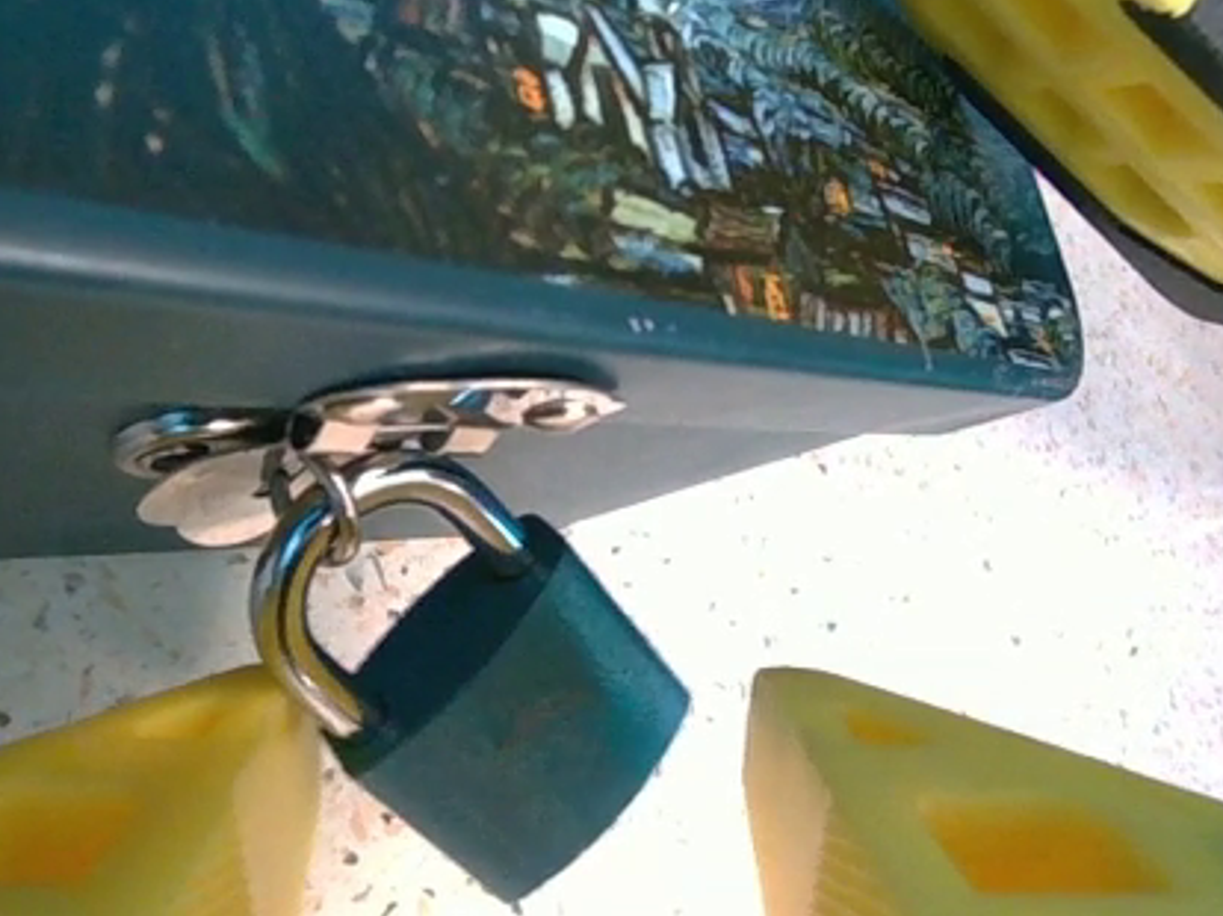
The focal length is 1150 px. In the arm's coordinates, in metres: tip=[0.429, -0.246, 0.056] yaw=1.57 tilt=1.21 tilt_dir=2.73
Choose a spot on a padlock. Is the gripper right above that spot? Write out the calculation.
Padlock: pixel (512, 707)
Spot straight below the gripper: (532, 728)
Offset right in the image ~ -0.008 m
Offset up in the image ~ 0.000 m
Image right, in the arm's axes = (cos(yaw), sin(yaw)) = (cos(1.57), sin(1.57)) = (0.001, 1.000)
Image up, in the arm's axes = (-sin(yaw), cos(yaw)) = (-1.000, 0.001)
Move = offset right * image right + offset up * image up = -0.008 * (0.001, 1.000) + 0.000 * (-1.000, 0.001) = (0.000, -0.008) m
Goal = tip + move = (0.429, -0.246) + (0.000, -0.008) = (0.429, -0.254) m
Length of the move = sqrt(0.000**2 + (-0.008)**2) = 0.008 m
Lined up (within 0.02 m)? 0.008 < 0.02, so yes
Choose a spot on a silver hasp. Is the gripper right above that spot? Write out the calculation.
Silver hasp: pixel (429, 412)
Spot straight below the gripper: (532, 728)
Offset right in the image ~ -0.027 m
Offset up in the image ~ 0.013 m
Image right, in the arm's axes = (cos(yaw), sin(yaw)) = (cos(1.57), sin(1.57)) = (0.001, 1.000)
Image up, in the arm's axes = (-sin(yaw), cos(yaw)) = (-1.000, 0.001)
Move = offset right * image right + offset up * image up = -0.027 * (0.001, 1.000) + 0.013 * (-1.000, 0.001) = (-0.013, -0.027) m
Goal = tip + move = (0.429, -0.246) + (-0.013, -0.027) = (0.416, -0.273) m
Length of the move = sqrt((-0.013)**2 + (-0.027)**2) = 0.030 m
Lined up (within 0.02 m)? 0.030 >= 0.02, so no
